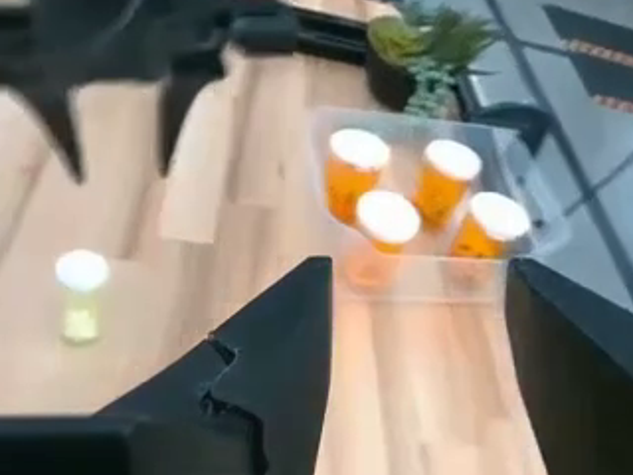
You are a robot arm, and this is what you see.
Project the centers of the bottle near (80, 266) and the round white cap near (357, 145) onto the image's horizontal axis. Which end of the resulting interval, left or right, comes from the round white cap near (357, 145)?
right
Turn this picture upside down. Is the bottle near (80, 266) then on the right or left of the round white cap near (357, 145)?
right
